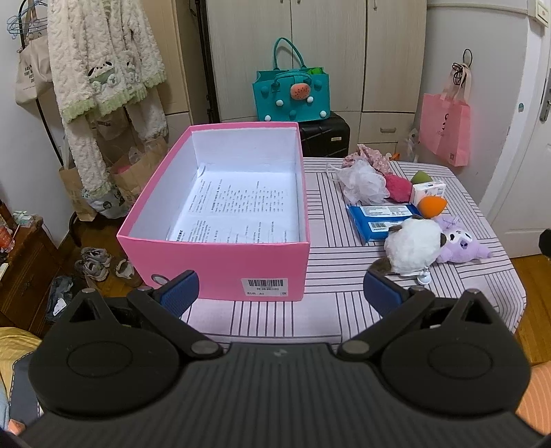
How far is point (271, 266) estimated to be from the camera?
0.250 meters

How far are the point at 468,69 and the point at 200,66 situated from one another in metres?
1.300

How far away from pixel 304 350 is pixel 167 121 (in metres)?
1.407

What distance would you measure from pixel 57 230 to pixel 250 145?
4.560 feet

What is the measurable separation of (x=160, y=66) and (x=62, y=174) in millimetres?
759

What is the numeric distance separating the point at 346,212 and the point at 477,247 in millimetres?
230

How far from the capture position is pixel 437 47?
0.886 meters

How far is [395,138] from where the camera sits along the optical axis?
1319 millimetres

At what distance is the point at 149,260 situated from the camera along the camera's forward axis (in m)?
0.256

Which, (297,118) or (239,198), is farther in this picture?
(297,118)

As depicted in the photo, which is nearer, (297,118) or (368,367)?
(368,367)

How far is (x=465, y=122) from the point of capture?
0.771 m

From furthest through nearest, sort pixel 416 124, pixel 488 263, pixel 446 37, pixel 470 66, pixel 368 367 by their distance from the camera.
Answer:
pixel 416 124
pixel 446 37
pixel 470 66
pixel 488 263
pixel 368 367

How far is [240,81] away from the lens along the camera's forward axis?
3.401 feet

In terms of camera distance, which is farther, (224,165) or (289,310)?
(224,165)

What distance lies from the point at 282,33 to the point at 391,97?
643 mm

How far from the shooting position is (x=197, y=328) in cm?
27.3

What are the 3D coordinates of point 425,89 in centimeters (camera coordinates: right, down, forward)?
(77.6, -65.3, 108.2)

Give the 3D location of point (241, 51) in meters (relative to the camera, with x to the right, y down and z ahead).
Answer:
(-0.158, -0.694, 0.945)

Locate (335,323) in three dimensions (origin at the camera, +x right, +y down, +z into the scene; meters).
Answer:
(0.066, 0.129, 0.277)

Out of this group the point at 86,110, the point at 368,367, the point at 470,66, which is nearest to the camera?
the point at 368,367

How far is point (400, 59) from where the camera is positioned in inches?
39.71

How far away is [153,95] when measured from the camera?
3.440 feet
